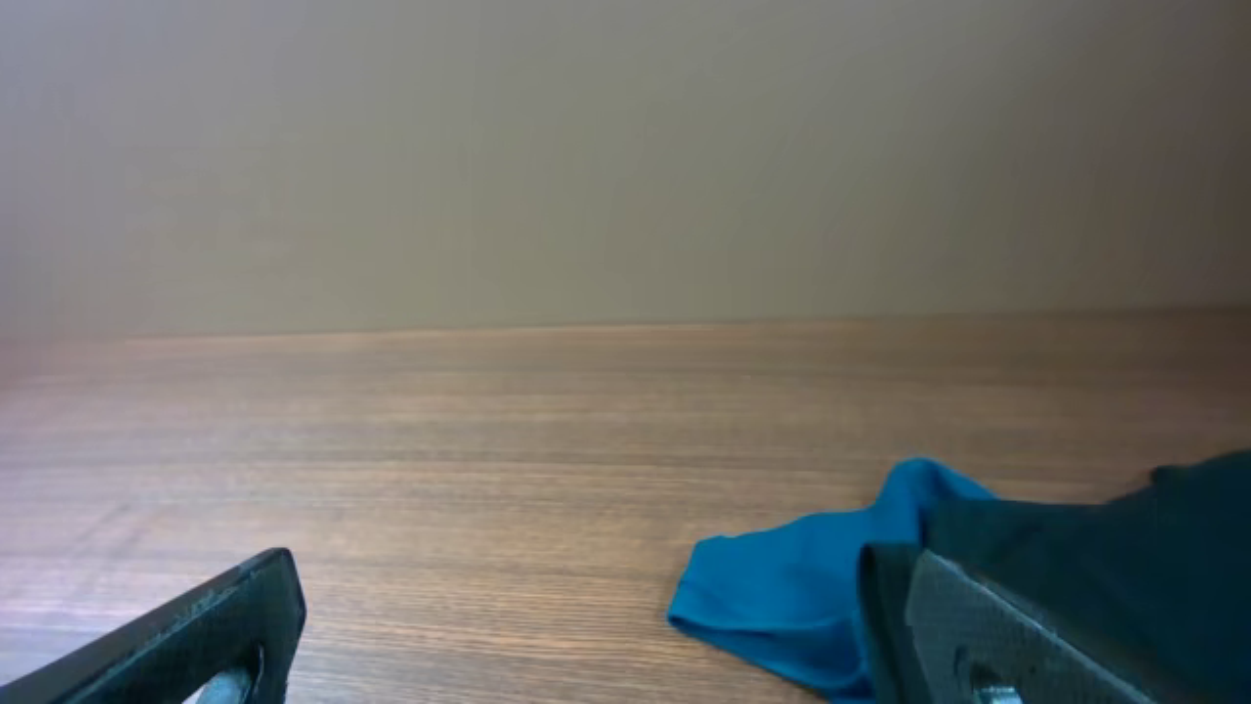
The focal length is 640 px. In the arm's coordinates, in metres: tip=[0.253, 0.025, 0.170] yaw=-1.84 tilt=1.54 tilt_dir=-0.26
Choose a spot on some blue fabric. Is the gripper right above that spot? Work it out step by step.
Blue fabric: at (802, 575)
Going straight down, the gripper lands: below the image
Error right in the image ≈ 0.077 m
Error up in the image ≈ 0.168 m
Image right, in the arm's axes = (cos(yaw), sin(yaw)) = (cos(-1.84), sin(-1.84)) = (-0.266, -0.964)
Image up, in the arm's axes = (-sin(yaw), cos(yaw)) = (0.964, -0.266)
Move = error right × image right + error up × image up = 0.077 × (-0.266, -0.964) + 0.168 × (0.964, -0.266) = (0.141, -0.119) m
Goal = tip + move = (0.253, 0.025) + (0.141, -0.119) = (0.394, -0.094) m
Distance to move = √(0.141² + (-0.119)²) = 0.185 m
Lined up (within 0.02 m)? 0.185 ≥ 0.02, so no
